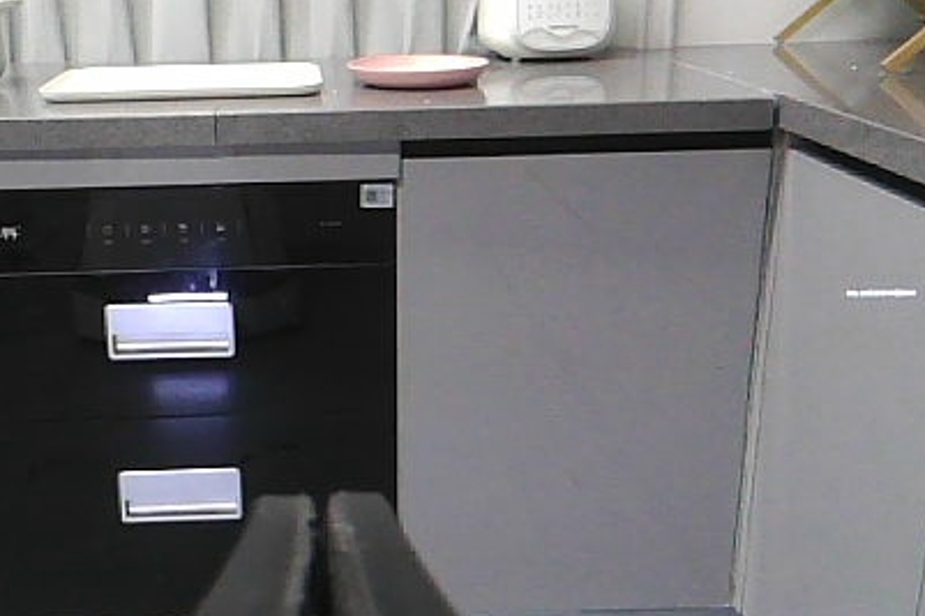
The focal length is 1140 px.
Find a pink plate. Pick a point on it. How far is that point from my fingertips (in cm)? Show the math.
Where the fingertips would meet: at (324, 579), depth: about 12.0 cm
Pink plate: at (386, 70), depth: about 160.5 cm
Forward = object depth - fingertip depth = 160.5 - 12.0 = 148.5 cm
Right of the fingertips: about 8.7 cm
Down from the fingertips: about -34.4 cm
Distance = sqrt(forward^2 + right^2 + down^2) = sqrt(148.5^2 + 8.7^2 + (-34.4)^2) = 152.7 cm
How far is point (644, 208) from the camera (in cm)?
140.7
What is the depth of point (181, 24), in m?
1.96
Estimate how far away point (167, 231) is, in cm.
143.2
